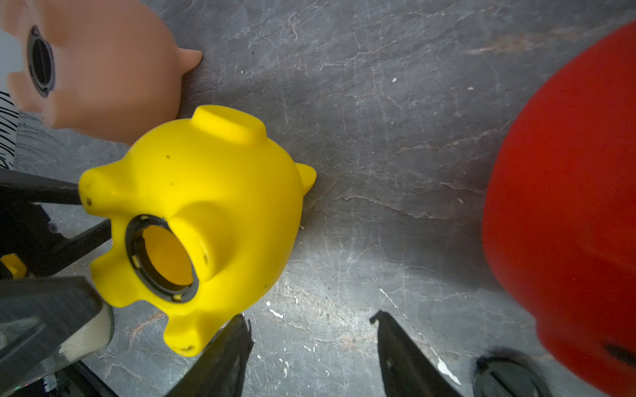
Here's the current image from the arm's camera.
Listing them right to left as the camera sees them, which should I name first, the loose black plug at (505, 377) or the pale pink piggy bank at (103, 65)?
the loose black plug
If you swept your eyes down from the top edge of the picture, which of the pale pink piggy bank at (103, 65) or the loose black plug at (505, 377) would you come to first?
the pale pink piggy bank
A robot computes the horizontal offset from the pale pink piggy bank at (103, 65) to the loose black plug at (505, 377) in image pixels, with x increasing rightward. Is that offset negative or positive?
positive
